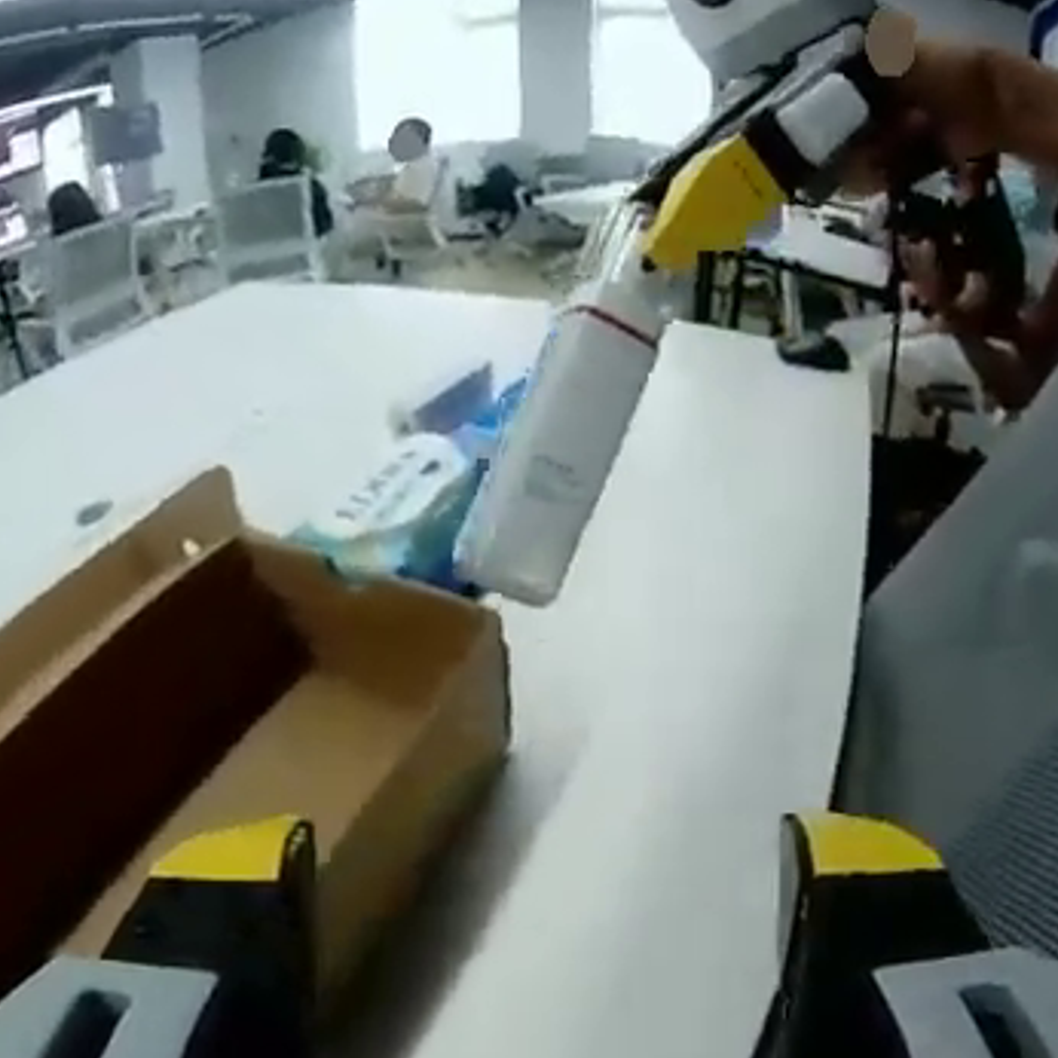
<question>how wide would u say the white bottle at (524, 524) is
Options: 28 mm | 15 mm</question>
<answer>28 mm</answer>
